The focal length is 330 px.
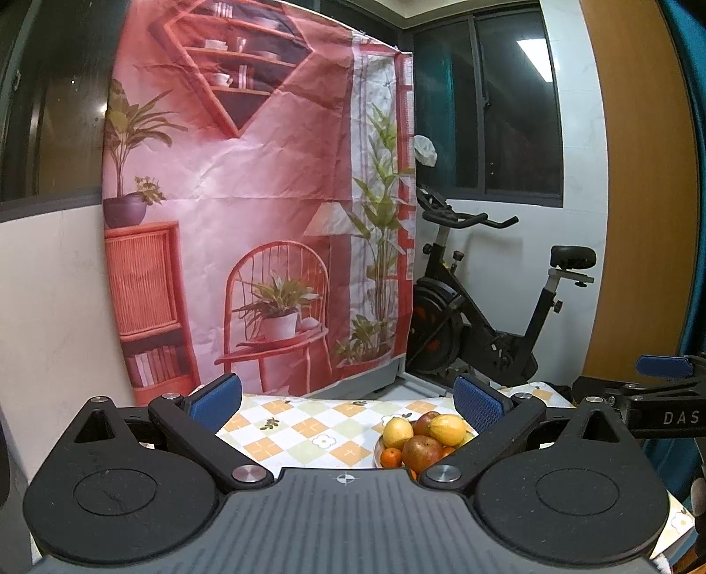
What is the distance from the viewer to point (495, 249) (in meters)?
1.581

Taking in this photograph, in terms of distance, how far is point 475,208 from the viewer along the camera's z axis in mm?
1628

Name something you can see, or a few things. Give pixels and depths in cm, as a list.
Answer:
- pale round plate (378, 455): 52.0 cm

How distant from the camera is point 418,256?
163.7 centimetres

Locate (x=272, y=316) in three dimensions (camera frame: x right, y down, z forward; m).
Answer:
(-0.245, 0.057, 1.084)

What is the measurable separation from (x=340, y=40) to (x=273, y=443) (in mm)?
1337

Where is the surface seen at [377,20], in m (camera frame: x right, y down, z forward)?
(0.206, -1.822, 1.579)

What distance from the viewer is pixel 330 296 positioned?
1.242 m

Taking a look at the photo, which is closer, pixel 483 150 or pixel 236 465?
pixel 236 465

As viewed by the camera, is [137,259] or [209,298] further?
[209,298]

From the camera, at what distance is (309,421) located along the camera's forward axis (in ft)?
2.126

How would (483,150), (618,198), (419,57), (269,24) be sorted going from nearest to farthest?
(618,198), (269,24), (483,150), (419,57)

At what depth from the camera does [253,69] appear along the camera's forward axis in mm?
817

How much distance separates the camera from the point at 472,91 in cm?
157.4

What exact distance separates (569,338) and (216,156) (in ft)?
5.445

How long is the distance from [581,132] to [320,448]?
164.7cm

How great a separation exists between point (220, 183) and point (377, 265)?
0.740 m

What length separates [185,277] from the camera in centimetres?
85.6
